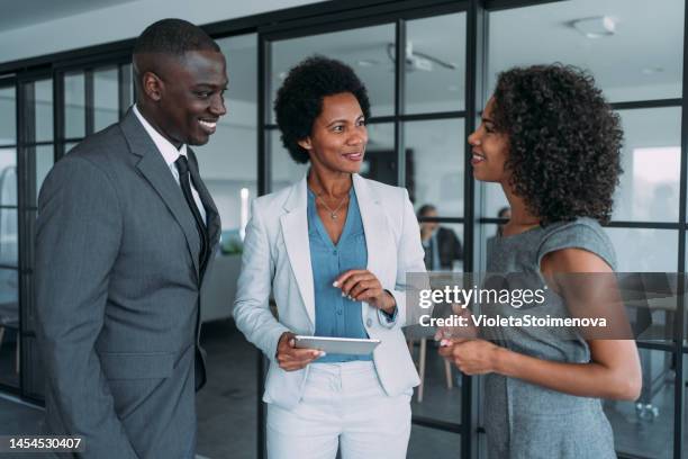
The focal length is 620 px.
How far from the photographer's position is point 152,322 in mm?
1271

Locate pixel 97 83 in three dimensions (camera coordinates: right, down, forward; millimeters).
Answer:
(-1504, -887, 3750)

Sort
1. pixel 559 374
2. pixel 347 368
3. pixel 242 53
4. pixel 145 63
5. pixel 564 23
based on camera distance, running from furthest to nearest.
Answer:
1. pixel 242 53
2. pixel 564 23
3. pixel 347 368
4. pixel 145 63
5. pixel 559 374

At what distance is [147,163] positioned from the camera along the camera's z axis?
4.17 feet

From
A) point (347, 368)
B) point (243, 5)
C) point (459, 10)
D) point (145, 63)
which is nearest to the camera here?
point (145, 63)

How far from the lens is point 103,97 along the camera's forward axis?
12.3 ft

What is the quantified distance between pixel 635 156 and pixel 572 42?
160cm

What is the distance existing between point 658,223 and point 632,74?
1.17m

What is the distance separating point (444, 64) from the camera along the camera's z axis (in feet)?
15.0

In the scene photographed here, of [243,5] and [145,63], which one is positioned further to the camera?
[243,5]

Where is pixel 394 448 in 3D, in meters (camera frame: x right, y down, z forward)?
(0.14, 0.60, 1.69)

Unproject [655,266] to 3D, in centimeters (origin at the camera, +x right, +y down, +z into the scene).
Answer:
(115, 14, 228)

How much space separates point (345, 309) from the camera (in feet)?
5.59

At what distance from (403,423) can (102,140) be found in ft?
3.55

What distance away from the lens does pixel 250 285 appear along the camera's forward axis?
1.75 m

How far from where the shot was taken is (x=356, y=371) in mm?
1649

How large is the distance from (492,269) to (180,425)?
777 mm

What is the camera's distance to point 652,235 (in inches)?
95.4

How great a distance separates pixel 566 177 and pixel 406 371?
81 centimetres

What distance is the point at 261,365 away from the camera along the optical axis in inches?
111

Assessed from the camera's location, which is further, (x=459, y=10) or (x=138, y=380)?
(x=459, y=10)

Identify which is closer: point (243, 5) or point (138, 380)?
point (138, 380)

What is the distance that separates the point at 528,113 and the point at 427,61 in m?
3.17
